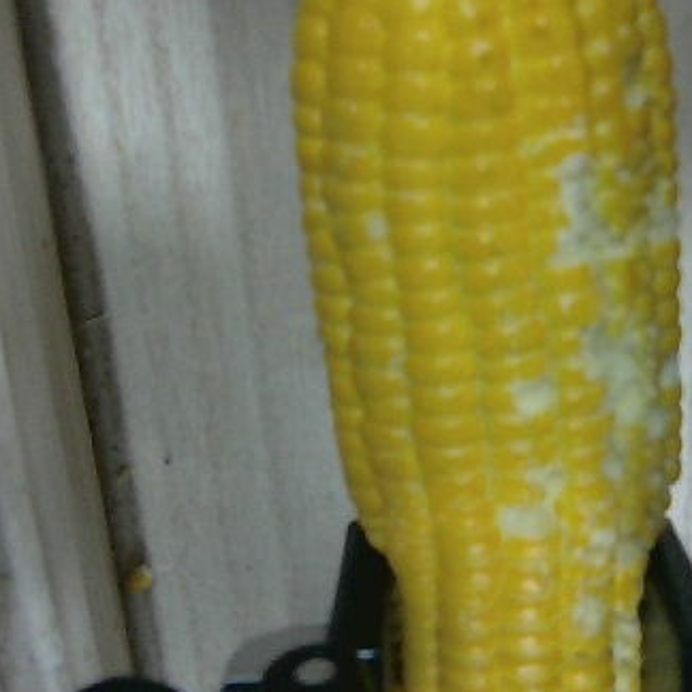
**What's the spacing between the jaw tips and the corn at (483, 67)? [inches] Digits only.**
3.6

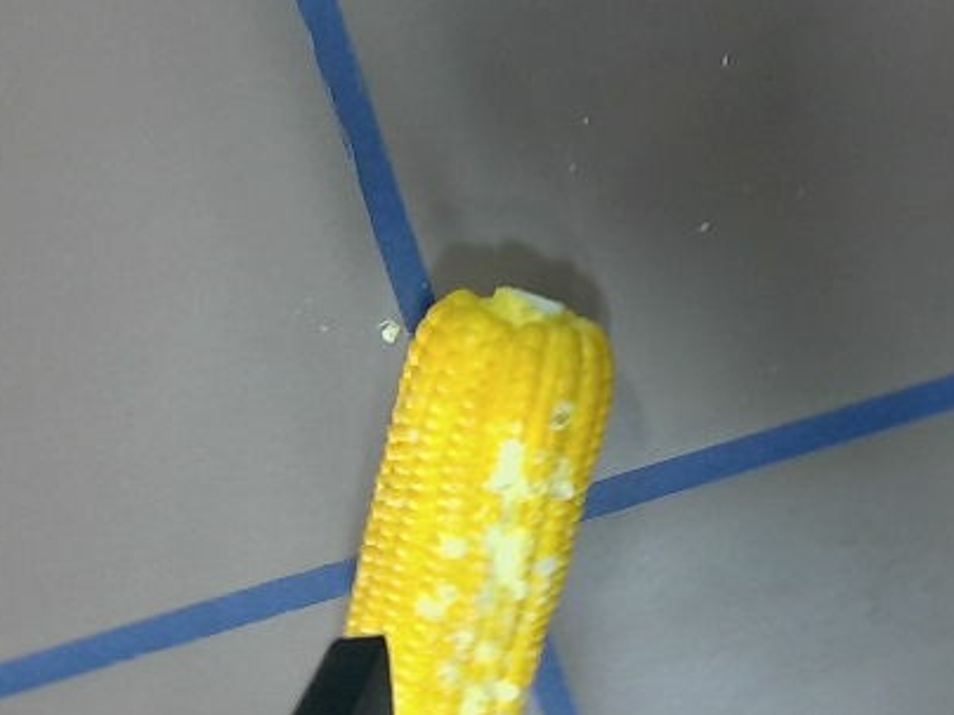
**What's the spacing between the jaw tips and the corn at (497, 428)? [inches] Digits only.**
4.1

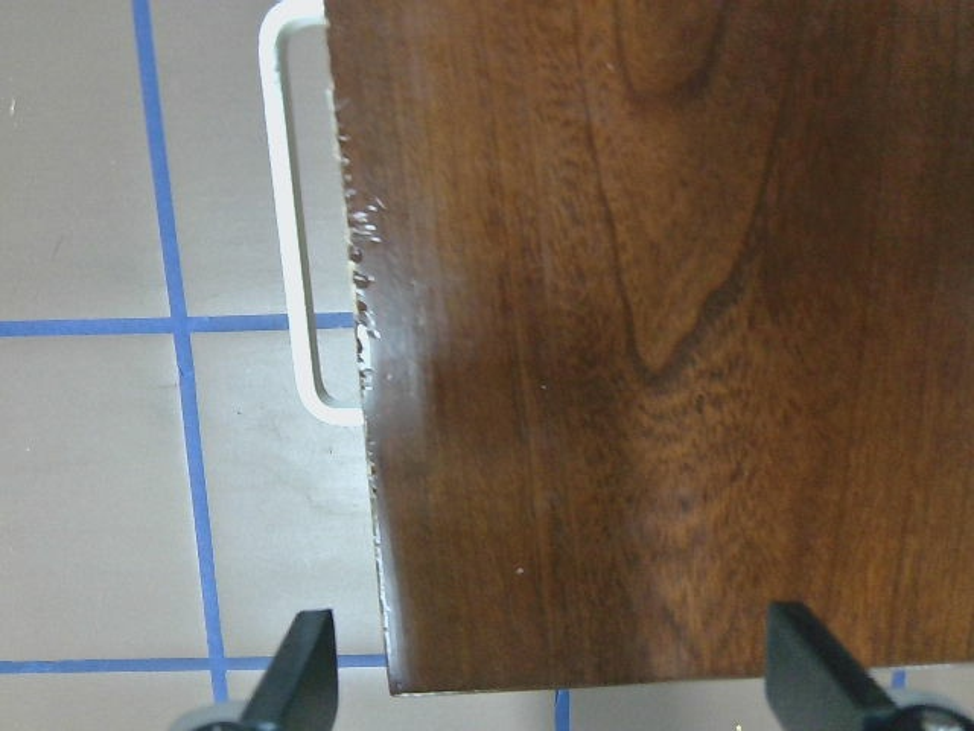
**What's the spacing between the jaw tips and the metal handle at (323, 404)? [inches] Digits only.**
6.4

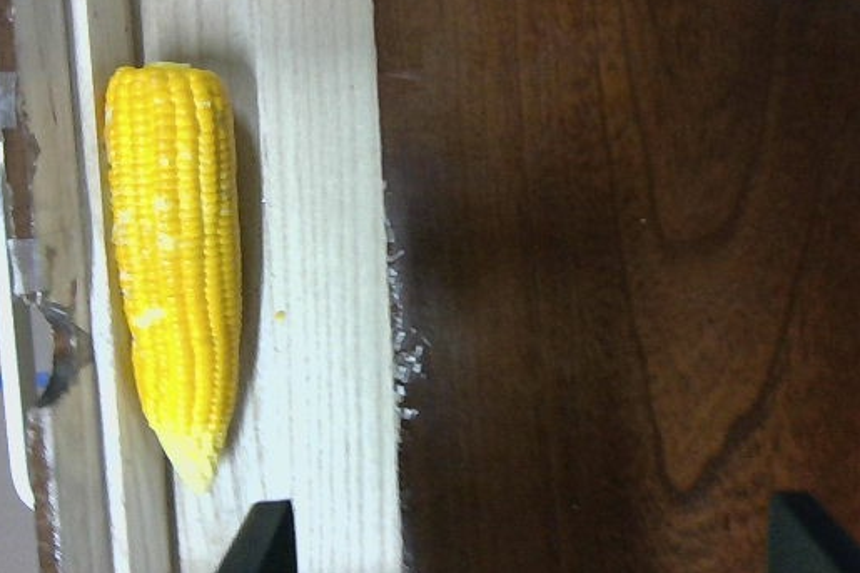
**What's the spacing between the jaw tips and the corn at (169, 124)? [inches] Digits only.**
9.3

